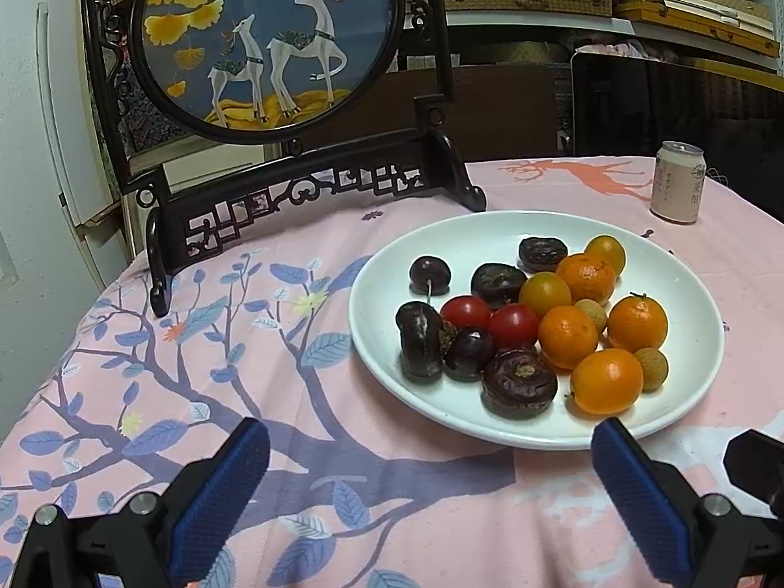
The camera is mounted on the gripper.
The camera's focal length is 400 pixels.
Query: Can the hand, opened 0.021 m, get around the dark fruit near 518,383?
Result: No
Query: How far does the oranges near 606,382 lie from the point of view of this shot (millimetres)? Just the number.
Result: 186
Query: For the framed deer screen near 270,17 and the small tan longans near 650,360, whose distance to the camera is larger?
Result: framed deer screen
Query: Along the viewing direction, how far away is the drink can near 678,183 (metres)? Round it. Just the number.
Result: 0.38
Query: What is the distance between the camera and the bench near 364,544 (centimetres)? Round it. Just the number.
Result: 16
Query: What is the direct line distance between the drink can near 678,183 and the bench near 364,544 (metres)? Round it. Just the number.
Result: 0.46
